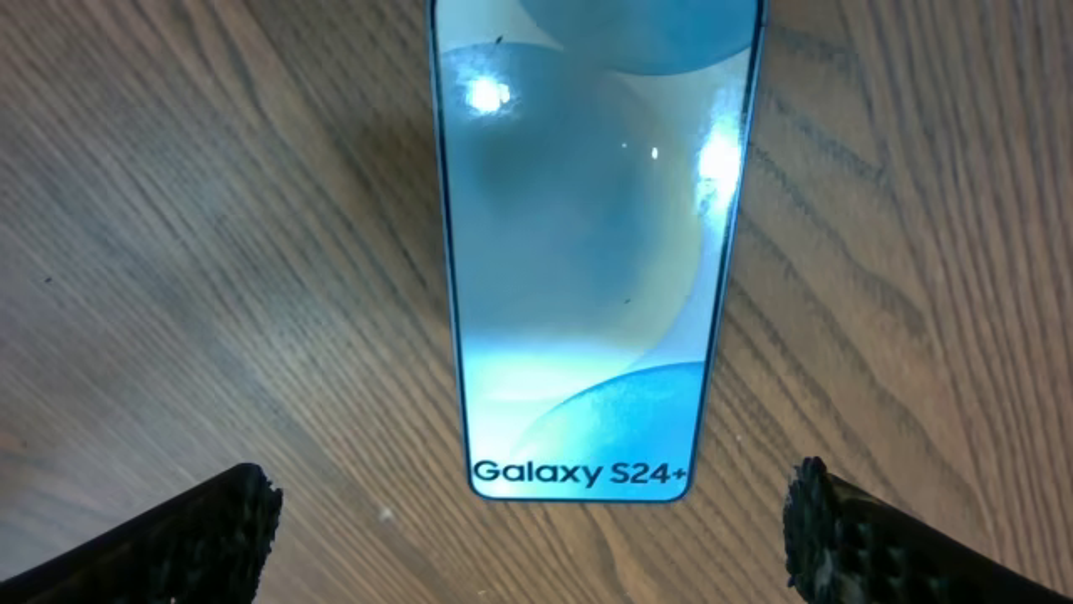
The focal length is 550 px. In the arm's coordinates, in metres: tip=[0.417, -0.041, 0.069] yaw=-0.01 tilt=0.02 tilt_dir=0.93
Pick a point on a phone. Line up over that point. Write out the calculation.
Phone: at (597, 252)
Spot straight below the gripper: (532, 323)
Gap right in the picture ~ 0.017 m
Gap up in the picture ~ 0.022 m
Picture right, in the arm's axes = (cos(yaw), sin(yaw)) = (cos(-0.01), sin(-0.01)) = (1.000, -0.010)
Picture up, in the arm's axes = (-sin(yaw), cos(yaw)) = (0.010, 1.000)
Move = gap right * picture right + gap up * picture up = 0.017 * (1.000, -0.010) + 0.022 * (0.010, 1.000) = (0.017, 0.022) m
Target = tip + move = (0.417, -0.041) + (0.017, 0.022) = (0.434, -0.019) m
Length of the move = sqrt(0.017**2 + 0.022**2) = 0.028 m
Lined up already (within 0.02 m)? 0.028 >= 0.02, so no
